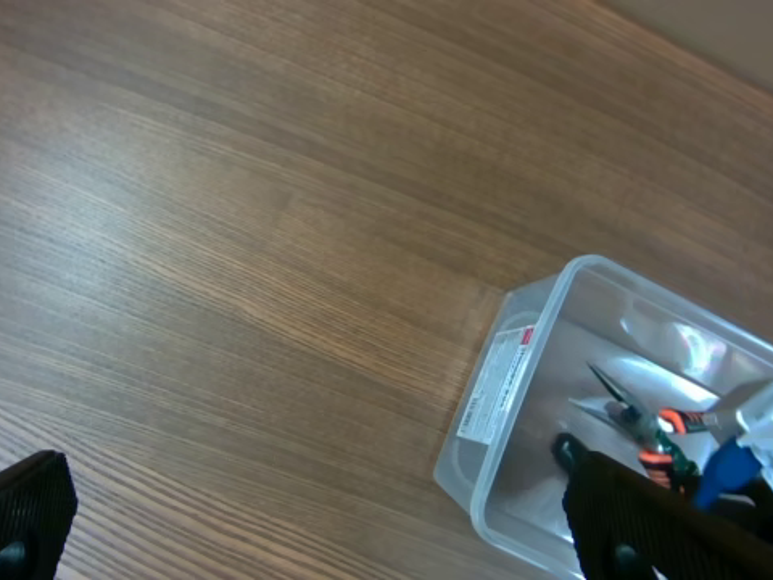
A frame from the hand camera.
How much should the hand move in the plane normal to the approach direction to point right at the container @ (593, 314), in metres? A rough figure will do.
0.22 metres right; 0.13 metres down
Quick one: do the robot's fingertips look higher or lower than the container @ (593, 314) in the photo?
lower
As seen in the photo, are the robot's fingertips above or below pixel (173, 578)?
above
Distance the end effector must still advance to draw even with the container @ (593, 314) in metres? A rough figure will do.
0.30 metres
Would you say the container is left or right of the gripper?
right
